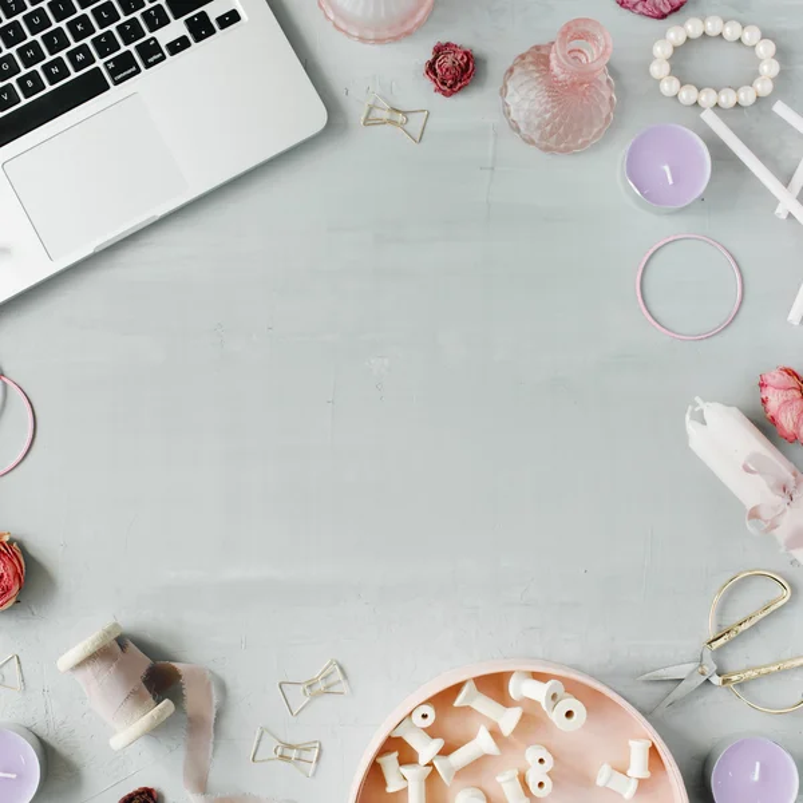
> How wide is the lilac candle at (668, 166), for grasping purposes, in cm?
about 5.9 cm
> how long is the pink thread spool at (117, 684)
In cm, please.
about 7.3 cm
> Set the gripper width for the pink thread spool at (117, 684): how wide is it, in cm?
about 4.7 cm
> The pink bangle at (644, 303): how wide, in cm?
about 7.4 cm
> How broad is the fluted pink glass vase at (562, 90), in cm?
about 7.5 cm
